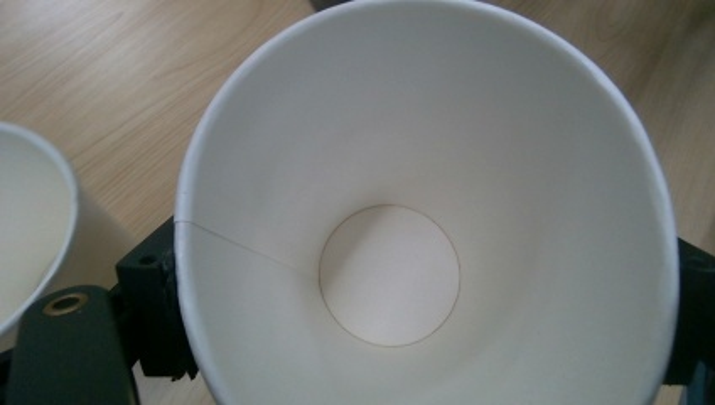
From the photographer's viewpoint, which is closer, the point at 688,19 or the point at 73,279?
the point at 73,279

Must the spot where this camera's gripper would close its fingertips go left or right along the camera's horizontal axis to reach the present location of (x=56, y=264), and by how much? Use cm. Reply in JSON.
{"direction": "left", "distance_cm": 9.4}

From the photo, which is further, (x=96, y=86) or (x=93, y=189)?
(x=96, y=86)

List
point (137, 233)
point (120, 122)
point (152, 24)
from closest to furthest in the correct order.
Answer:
point (137, 233), point (120, 122), point (152, 24)

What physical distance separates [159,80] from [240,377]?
0.226 m

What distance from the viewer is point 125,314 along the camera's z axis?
0.061m

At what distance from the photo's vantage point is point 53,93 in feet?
0.719

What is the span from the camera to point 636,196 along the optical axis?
64 millimetres

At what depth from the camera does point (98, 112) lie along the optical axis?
218 millimetres

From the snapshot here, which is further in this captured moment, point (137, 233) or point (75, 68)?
point (75, 68)

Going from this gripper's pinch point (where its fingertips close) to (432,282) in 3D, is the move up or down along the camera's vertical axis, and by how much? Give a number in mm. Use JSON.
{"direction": "down", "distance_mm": 21}

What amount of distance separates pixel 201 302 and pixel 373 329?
3.18 inches

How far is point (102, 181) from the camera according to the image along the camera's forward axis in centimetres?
20.2

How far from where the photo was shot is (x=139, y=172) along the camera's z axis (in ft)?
0.676

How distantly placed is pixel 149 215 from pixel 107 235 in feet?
0.223

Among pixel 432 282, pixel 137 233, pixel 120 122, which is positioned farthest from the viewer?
pixel 120 122

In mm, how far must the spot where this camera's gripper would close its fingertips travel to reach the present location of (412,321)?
40

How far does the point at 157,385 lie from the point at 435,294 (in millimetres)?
136

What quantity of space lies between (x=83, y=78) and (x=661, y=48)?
425 mm

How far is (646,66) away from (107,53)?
391mm

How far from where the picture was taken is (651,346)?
2.26 inches

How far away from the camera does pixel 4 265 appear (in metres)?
0.155

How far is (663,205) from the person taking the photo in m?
0.061

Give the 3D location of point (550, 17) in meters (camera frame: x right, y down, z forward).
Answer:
(0.156, -0.149, 0.294)

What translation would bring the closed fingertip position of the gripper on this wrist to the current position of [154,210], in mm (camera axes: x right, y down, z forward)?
(-121, -3, 85)

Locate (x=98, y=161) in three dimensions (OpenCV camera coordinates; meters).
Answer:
(-0.147, -0.024, 0.206)

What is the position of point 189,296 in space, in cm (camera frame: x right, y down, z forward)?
(-2.9, 1.6, 6.2)
